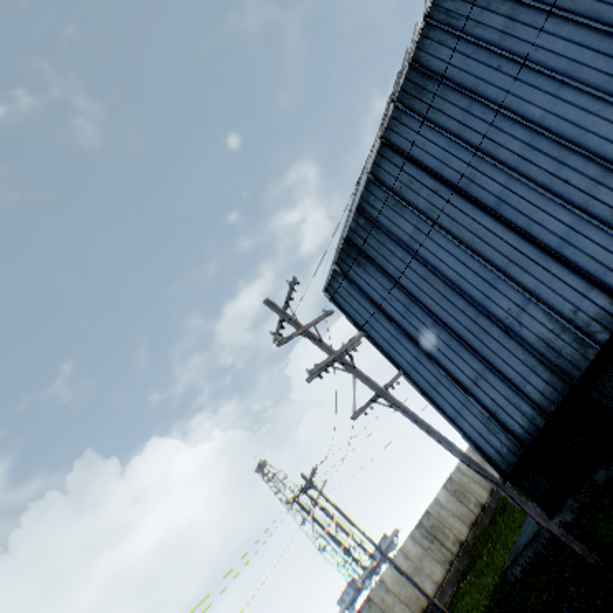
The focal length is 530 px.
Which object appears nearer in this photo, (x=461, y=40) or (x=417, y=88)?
(x=461, y=40)

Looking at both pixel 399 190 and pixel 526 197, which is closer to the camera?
pixel 526 197

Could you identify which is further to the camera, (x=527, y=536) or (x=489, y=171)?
(x=527, y=536)

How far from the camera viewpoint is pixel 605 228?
1334 centimetres

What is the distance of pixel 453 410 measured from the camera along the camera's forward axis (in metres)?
18.9

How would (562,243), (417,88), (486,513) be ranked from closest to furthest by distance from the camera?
1. (562,243)
2. (417,88)
3. (486,513)

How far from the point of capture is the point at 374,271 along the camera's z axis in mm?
20314

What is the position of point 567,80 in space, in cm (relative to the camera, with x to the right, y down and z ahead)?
(699, -600, 1302)

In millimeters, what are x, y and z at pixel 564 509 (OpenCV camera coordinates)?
(7734, 5827, 16524)

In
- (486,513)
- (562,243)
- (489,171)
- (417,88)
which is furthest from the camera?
(486,513)

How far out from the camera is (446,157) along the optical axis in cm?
1656

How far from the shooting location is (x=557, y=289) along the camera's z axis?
14.9 metres

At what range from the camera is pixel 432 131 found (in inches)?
659

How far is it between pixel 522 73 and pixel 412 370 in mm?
10907

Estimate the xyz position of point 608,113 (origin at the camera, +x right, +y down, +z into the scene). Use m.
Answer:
(7.76, -4.93, 12.60)

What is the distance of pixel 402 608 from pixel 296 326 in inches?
968

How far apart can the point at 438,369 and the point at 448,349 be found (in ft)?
2.77

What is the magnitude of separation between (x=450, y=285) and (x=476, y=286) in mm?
1009

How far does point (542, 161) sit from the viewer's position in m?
14.2

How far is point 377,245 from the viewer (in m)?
19.9

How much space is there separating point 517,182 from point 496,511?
28.1 m

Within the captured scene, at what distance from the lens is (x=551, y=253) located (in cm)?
1463

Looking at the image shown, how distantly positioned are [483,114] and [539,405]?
891 centimetres
